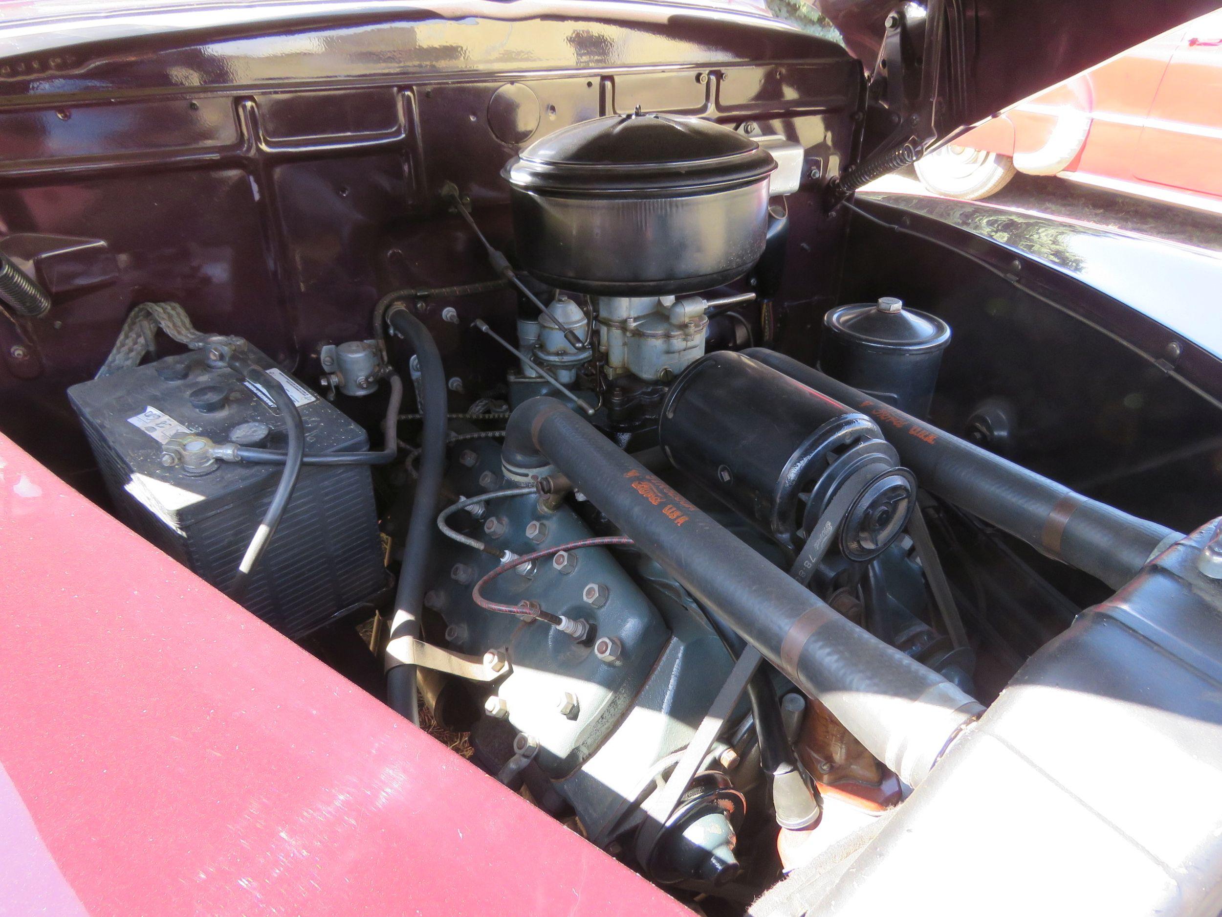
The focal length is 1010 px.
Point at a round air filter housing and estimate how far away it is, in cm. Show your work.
Position in the image: (639, 204)
Endpoints: (514, 212), (766, 199)
Span in pixels = sqrt((766 - 514)**2 + (212 - 199)**2) = 252 px
Real span ~ 21.0 cm
Distance = focal length * real span / span in pixels = 1010 * 21.0 / 252 = 84.2 cm
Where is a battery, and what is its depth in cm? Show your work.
Position in the image: (237, 492)
Endpoints: (93, 379), (381, 590)
Span in pixels = sqrt((381 - 93)**2 + (590 - 379)**2) = 357 px
Real span ~ 29.7 cm
Distance = focal length * real span / span in pixels = 1010 * 29.7 / 357 = 84.0 cm
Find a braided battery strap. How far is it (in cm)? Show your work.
Position in the image: (145, 334)
Endpoints: (94, 377), (186, 312)
Span in pixels = sqrt((186 - 94)**2 + (377 - 312)**2) = 113 px
Real span ~ 10.1 cm
Distance = focal length * real span / span in pixels = 1010 * 10.1 / 113 = 90.3 cm
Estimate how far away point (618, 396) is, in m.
0.980
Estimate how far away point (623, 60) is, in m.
1.046
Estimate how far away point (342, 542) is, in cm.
88.3
